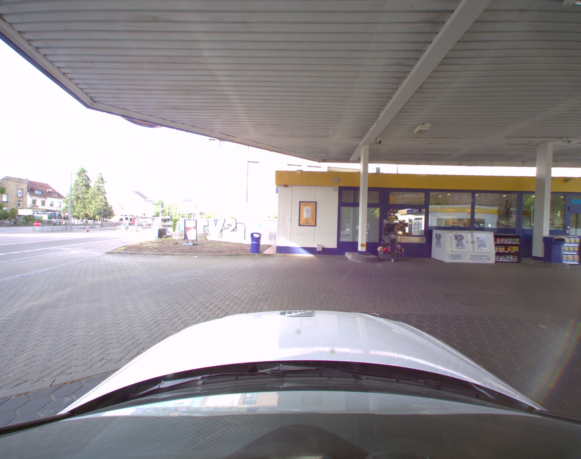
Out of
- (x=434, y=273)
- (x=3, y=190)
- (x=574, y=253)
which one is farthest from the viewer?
(x=3, y=190)

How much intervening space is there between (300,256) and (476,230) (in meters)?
7.08

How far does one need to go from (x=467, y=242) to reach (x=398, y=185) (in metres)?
3.28

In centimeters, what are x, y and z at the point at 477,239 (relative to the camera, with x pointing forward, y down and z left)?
(823, 43, -693)

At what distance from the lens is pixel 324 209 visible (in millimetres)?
9333

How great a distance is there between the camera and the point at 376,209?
9321 mm

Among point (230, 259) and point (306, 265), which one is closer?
point (306, 265)

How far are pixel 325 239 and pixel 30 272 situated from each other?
34.2ft

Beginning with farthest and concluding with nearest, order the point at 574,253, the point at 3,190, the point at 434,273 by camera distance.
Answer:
the point at 3,190
the point at 574,253
the point at 434,273

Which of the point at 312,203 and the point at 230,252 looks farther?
the point at 230,252

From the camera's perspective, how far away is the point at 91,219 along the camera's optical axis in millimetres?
71538

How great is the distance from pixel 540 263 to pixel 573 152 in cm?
539

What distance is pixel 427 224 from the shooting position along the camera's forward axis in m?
9.20

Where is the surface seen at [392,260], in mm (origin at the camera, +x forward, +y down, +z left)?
(8064, 1173, -3636)

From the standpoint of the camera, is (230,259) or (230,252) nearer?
(230,259)

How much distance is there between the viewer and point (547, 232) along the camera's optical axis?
816 centimetres

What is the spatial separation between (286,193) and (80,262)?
352 inches

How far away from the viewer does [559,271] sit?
720 centimetres

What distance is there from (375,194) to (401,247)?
248 centimetres

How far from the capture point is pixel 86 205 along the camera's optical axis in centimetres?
6149

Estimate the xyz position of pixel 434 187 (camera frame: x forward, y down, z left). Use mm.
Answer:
(9053, -1690, -5844)

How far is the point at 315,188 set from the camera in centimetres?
935

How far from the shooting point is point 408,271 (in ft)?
22.1
